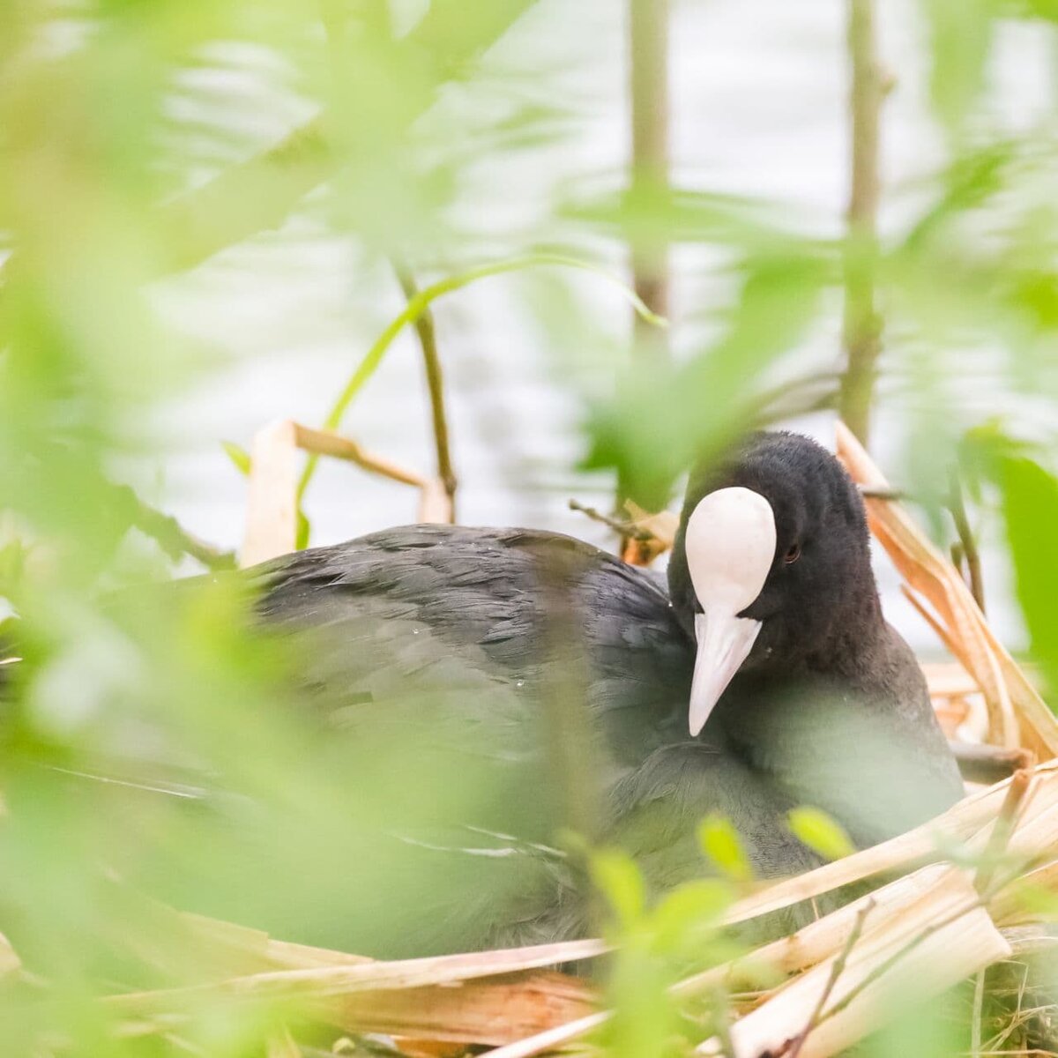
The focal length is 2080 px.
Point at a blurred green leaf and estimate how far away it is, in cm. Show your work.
Position in the image: (709, 380)
Endpoints: (622, 477), (827, 253)
Apparent span = √((827 - 622)² + (477 - 253)²) = 304 px
Real span ≈ 5.4 cm
Depth = focal length · real span / apparent span = 2080 · 5.4 / 304 = 36.9 cm
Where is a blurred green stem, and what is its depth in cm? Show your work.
Position in the image: (424, 305)
Endpoints: (297, 486), (580, 260)
Apparent span = √((580 - 297)² + (486 - 260)²) = 362 px
Real span ≈ 7.5 cm
Depth = focal length · real span / apparent span = 2080 · 7.5 / 362 = 43.1 cm
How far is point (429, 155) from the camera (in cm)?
35.6
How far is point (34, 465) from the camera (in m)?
0.357
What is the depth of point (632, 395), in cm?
36.6
